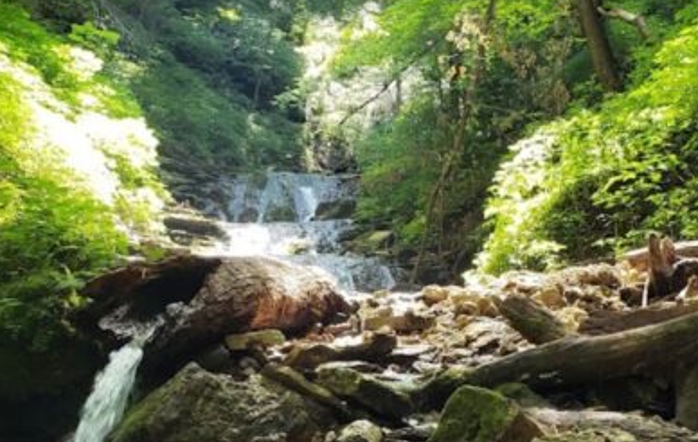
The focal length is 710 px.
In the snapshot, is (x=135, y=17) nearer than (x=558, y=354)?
No

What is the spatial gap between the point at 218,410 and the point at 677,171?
26.1 feet

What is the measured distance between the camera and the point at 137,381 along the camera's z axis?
6919mm

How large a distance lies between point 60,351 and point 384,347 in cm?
352

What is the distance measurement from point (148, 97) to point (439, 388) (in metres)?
20.7

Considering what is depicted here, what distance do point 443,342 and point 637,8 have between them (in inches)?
394

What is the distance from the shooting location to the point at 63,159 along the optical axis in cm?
958

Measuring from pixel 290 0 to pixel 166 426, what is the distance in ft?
91.7

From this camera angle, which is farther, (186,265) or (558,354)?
(186,265)

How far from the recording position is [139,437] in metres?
5.46

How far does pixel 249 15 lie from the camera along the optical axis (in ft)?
98.6

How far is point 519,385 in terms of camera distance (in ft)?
17.6

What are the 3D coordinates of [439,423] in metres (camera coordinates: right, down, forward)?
(0.63, 1.41, 4.77)

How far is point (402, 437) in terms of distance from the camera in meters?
5.06

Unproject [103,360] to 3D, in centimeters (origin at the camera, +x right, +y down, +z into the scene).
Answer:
(-265, 151, 743)

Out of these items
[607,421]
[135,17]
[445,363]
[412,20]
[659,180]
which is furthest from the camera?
[135,17]

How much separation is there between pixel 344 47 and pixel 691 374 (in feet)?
46.9

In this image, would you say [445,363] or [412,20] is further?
[412,20]

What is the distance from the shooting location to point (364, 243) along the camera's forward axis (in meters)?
17.5

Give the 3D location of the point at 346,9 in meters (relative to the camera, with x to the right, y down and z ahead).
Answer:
(-0.14, -8.57, 30.06)

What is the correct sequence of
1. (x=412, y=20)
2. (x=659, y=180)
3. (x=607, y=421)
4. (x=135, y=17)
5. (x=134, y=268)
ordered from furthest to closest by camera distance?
(x=135, y=17)
(x=412, y=20)
(x=659, y=180)
(x=134, y=268)
(x=607, y=421)

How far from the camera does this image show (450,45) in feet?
52.7

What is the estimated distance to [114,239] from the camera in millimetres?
8058
